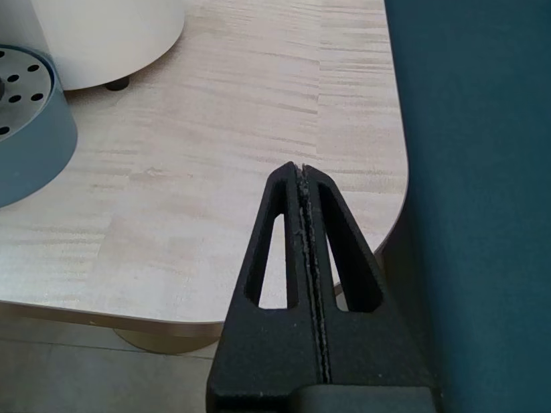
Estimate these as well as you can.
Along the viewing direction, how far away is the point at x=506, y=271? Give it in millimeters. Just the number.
606

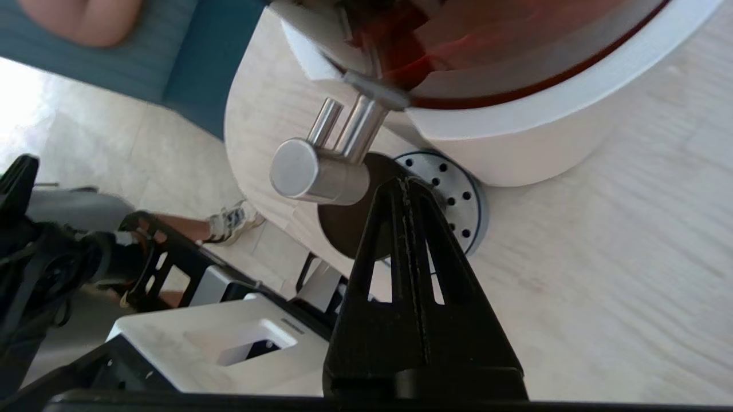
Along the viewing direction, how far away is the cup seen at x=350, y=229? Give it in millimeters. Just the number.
250

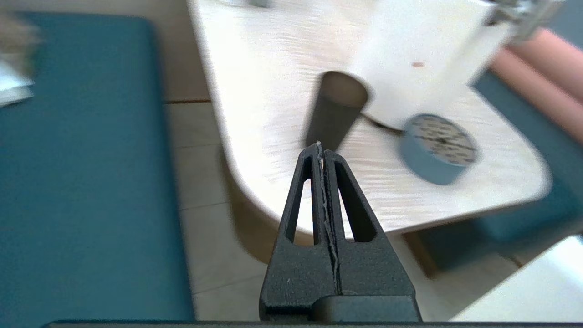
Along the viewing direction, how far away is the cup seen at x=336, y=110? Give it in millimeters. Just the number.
386

